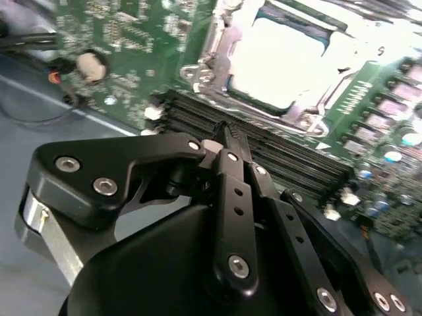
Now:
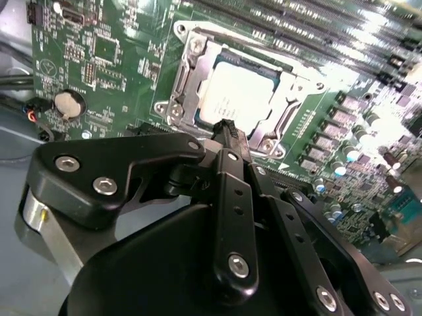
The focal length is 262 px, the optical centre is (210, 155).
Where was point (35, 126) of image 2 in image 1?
[59, 88]
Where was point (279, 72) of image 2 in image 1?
[331, 32]
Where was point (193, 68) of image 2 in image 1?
[227, 25]
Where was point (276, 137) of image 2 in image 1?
[318, 113]
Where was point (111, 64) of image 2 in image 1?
[137, 20]
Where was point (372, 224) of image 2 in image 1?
[421, 219]
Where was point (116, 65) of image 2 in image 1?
[142, 22]
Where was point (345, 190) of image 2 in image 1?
[395, 179]
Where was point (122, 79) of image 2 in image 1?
[148, 38]
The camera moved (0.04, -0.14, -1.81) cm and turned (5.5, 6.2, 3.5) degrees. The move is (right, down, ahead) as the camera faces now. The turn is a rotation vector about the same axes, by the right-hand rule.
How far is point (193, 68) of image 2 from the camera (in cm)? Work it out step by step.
In image 1: (227, 25)
Lens distortion: small
With the camera's turn undone = (227, 25) rotated by (-5.5, -6.2, -3.5) degrees = (192, 55)
Shift in y = 55 - 68 = -13 px
Pixels from centre = 55 - 155 = -100 px
Depth = (focal length * move down - pixels from centre * move ahead) / shift = (262 * (-0.14) - (-100) * (-1.81)) / (-13) = (-36.68 - 181) / (-13) = -217.68 / (-13) = 16.7 cm
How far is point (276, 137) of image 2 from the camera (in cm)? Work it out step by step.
In image 1: (318, 113)
Lens distortion: small
With the camera's turn undone = (318, 113) rotated by (-5.5, -6.2, -3.5) degrees = (283, 134)
Shift in x = 283 - 276 = 7 px, too small to triangulate
Depth: about 18.7 cm
